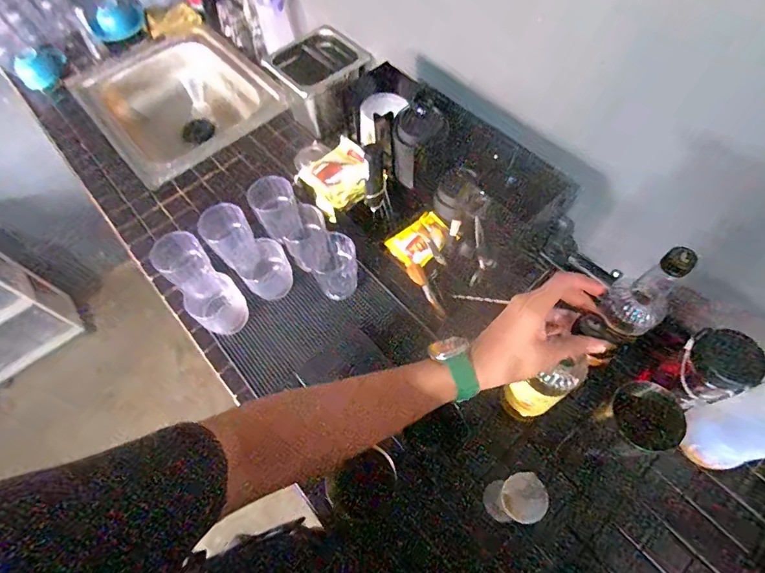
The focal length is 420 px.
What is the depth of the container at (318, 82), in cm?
94.2
